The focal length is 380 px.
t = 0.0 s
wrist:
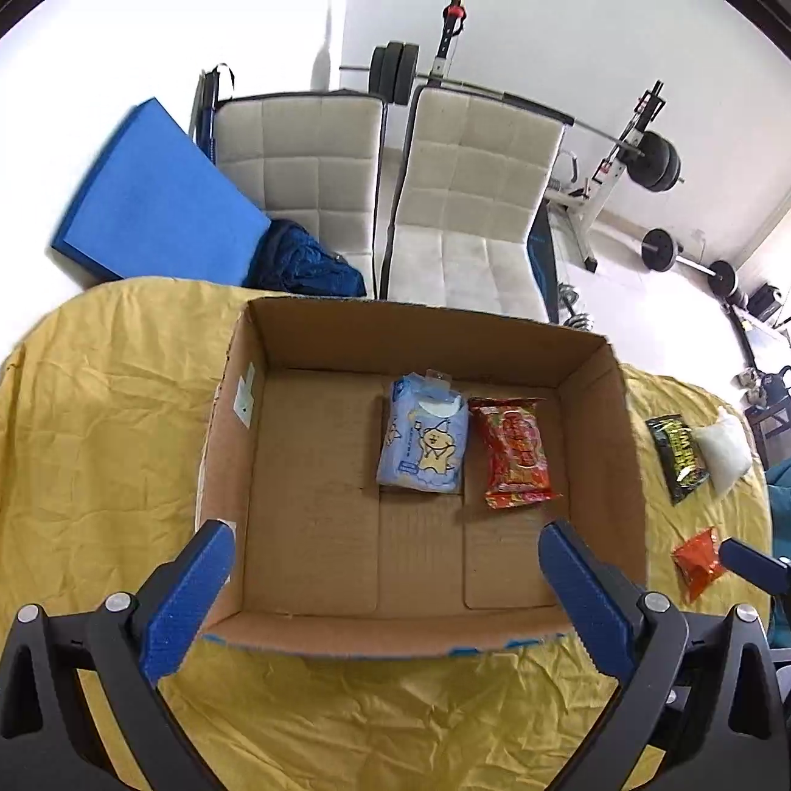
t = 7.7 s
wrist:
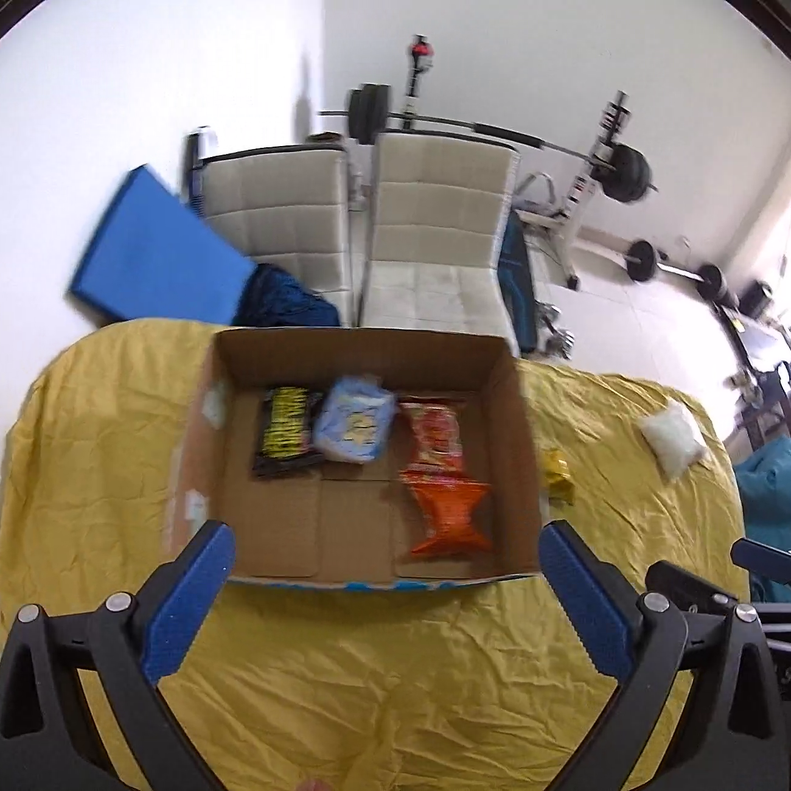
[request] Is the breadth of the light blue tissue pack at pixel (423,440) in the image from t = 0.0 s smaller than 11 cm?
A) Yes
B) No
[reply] A
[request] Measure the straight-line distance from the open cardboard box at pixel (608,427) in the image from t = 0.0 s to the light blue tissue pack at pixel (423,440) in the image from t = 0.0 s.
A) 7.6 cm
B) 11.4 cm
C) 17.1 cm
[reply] C
